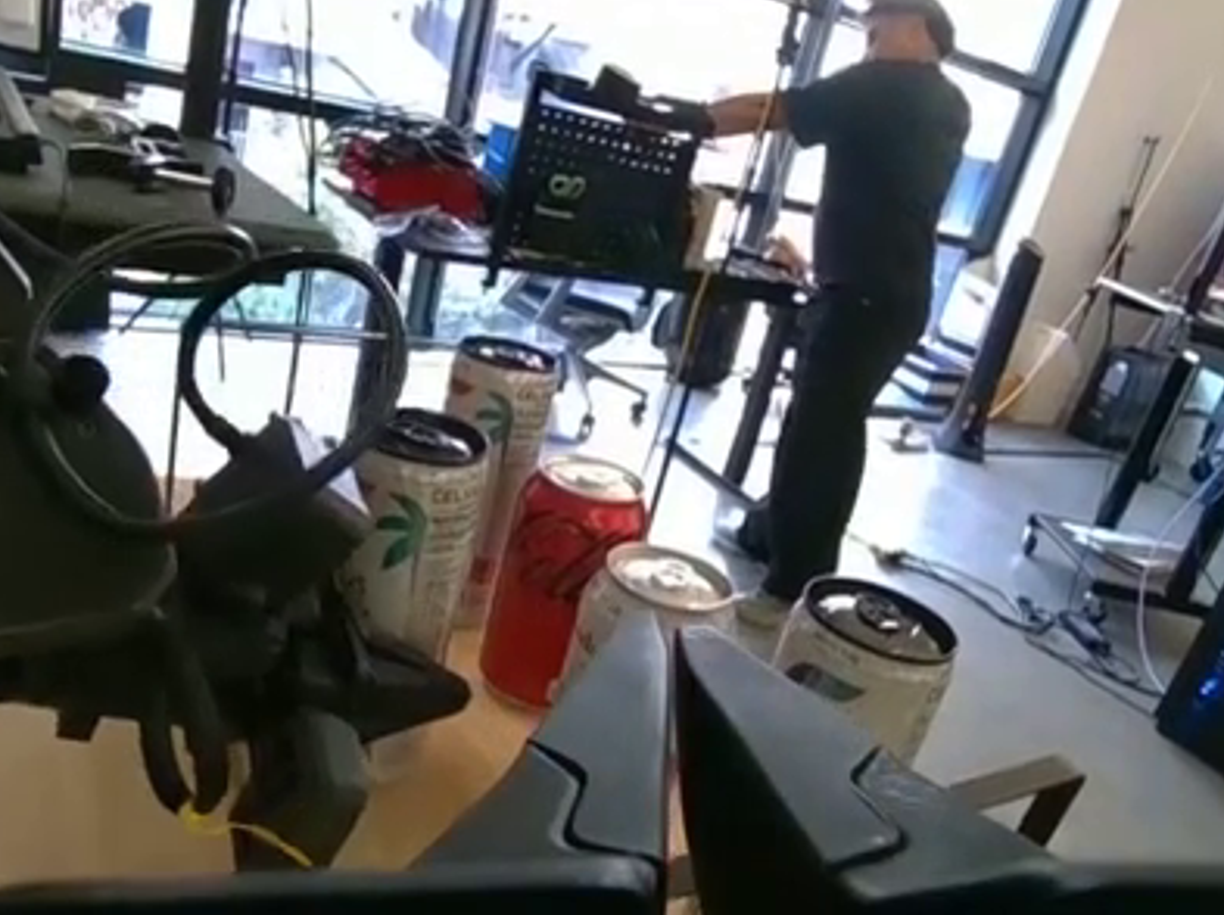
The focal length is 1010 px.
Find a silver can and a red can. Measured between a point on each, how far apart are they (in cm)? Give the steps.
Silver can: at (655, 580), depth ≈ 40.6 cm
Red can: at (580, 515), depth ≈ 47.3 cm
Offset in the image plane ≈ 3.9 cm
Depth offset = 47.3 - 40.6 = 6.7 cm
Distance = sqrt(offset in the image plane^2 + depth offset^2) = sqrt(3.9^2 + 6.7^2) = 7.8 cm
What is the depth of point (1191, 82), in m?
4.751
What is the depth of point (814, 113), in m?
2.319
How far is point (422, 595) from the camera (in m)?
0.413
